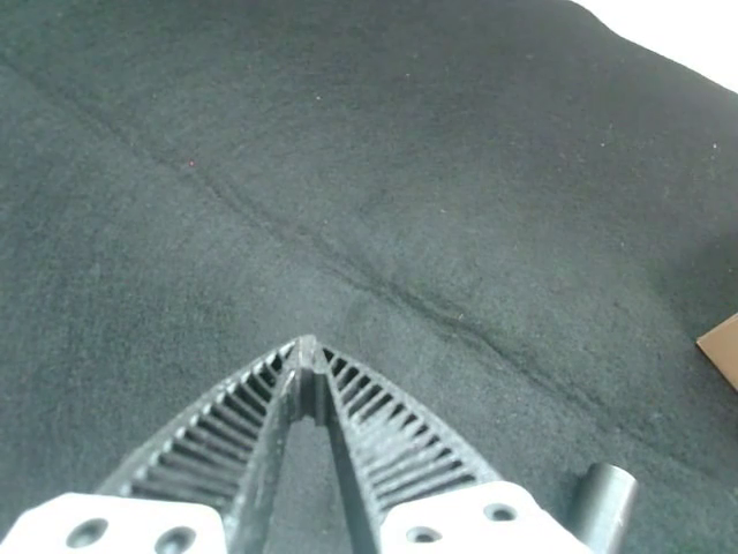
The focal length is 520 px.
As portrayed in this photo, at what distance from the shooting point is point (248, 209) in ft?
0.754

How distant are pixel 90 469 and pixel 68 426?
0.63 inches

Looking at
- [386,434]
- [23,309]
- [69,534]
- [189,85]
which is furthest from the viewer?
[189,85]

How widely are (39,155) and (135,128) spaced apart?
0.041 m

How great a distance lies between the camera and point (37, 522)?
7.0 cm

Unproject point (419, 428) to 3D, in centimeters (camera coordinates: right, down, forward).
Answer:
(1.1, 3.0, 9.8)

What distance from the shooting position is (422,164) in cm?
26.8

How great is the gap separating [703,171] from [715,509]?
201mm

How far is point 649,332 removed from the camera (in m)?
0.238

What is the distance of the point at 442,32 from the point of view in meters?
0.336

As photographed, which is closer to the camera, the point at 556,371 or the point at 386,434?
the point at 386,434

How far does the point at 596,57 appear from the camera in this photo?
356 millimetres

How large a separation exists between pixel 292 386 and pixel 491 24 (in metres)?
0.319

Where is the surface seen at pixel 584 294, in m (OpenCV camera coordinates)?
(0.104, 0.012, 0.242)

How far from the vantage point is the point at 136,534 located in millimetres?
68

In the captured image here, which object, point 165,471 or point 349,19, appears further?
point 349,19

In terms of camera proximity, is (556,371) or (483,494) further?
(556,371)

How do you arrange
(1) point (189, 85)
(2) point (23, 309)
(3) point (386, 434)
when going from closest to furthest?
(3) point (386, 434), (2) point (23, 309), (1) point (189, 85)

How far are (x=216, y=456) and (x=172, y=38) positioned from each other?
0.259 meters

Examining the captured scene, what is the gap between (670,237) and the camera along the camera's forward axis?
0.903 ft

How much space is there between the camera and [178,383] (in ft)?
0.599

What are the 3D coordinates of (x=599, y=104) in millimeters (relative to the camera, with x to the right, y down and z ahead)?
(150, -102, 328)

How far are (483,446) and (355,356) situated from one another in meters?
0.057
